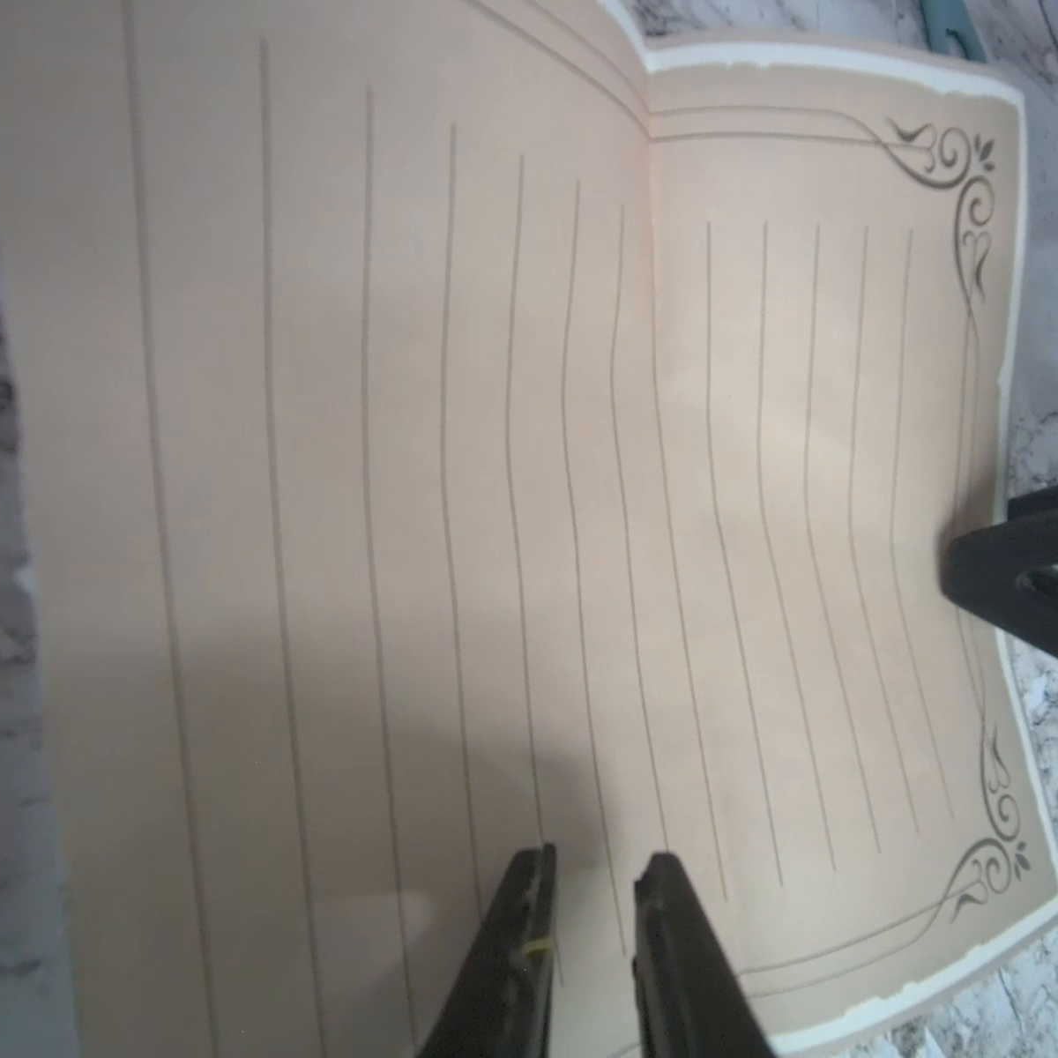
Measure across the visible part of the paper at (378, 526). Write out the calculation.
Physical size ~ 18.9 cm
Endpoints: (35, 546), (996, 491)
Size in the image = sqrt((996 - 35)**2 + (546 - 491)**2) = 963 px
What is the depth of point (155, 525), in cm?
7.9
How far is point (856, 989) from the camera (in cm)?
12.5
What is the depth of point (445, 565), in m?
0.10
